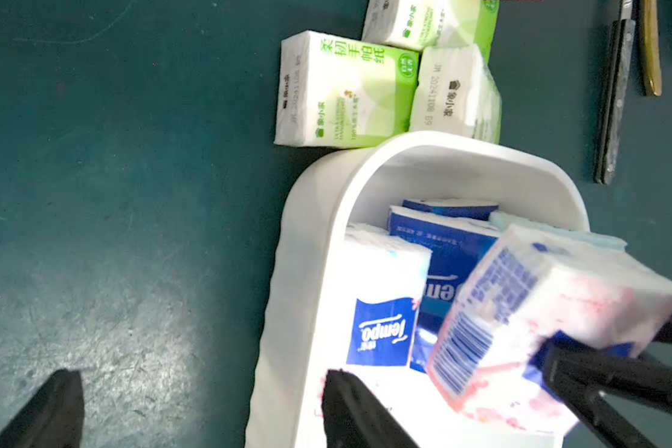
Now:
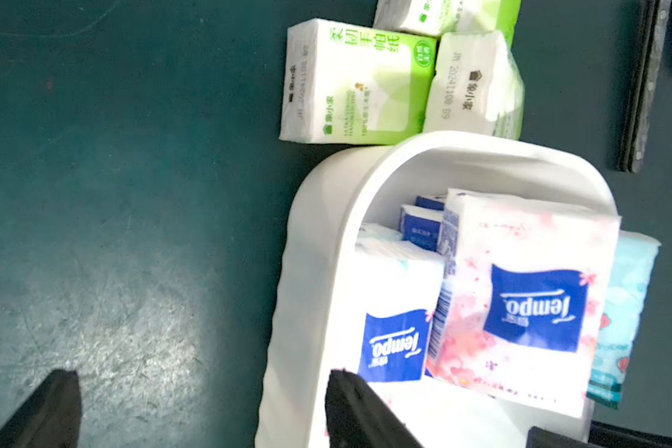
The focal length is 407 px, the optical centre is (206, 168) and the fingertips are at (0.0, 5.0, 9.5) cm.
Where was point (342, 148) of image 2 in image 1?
[333, 151]
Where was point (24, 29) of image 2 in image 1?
[38, 35]
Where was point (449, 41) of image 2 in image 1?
[431, 54]
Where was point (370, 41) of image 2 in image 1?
[358, 52]
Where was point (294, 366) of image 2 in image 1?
[285, 352]
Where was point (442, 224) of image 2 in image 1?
[426, 223]
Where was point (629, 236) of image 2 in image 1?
[599, 237]
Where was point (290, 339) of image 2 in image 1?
[282, 327]
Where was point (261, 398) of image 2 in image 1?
[253, 388]
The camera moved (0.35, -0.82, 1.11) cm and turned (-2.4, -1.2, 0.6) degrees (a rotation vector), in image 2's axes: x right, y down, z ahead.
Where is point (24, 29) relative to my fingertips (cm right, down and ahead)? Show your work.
Match in image 1: (38, 35)
Lens distortion: small
With the camera's turn undone = (38, 35) rotated by (2.4, 1.2, -0.6) degrees = (44, 19)
Disparity in x = 44 - 24 = 20 px
Pixels from centre = 44 - 206 = -162 px
Depth = (focal length * move right - pixels from centre * move ahead) / disparity = (407 * 0.35 - (-162) * 1.11) / 20 = (142.45 - (-179.82)) / 20 = 322.27 / 20 = 16.1 cm
Right of the camera: about -7.2 cm
Down from the camera: about -5.1 cm
Offset = (right, down, depth) - fingertips = (-7.2, -5.1, 16.1) - (0.0, 5.0, 9.5) = (-7.2, -10.1, 6.6) cm
Between the fingers? no
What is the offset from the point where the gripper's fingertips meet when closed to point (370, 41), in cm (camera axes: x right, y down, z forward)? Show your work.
Match in image 1: (358, 52)
Lens distortion: small
With the camera's turn undone = (358, 52) rotated by (2.4, 1.2, -0.6) degrees = (369, 31)
Disparity in y = 31 - 41 = -10 px
Pixels from centre = 31 - 168 = -137 px
Depth = (focal length * move down - pixels from centre * move ahead) / disparity = (407 * (-0.82) - (-137) * 1.11) / (-10) = (-333.74 - (-152.07)) / (-10) = -181.67 / (-10) = 18.2 cm
Right of the camera: about 7.4 cm
Down from the camera: about -5.3 cm
Offset = (right, down, depth) - fingertips = (7.4, -5.3, 18.2) - (0.0, 5.0, 9.5) = (7.4, -10.3, 8.7) cm
Between the fingers? no
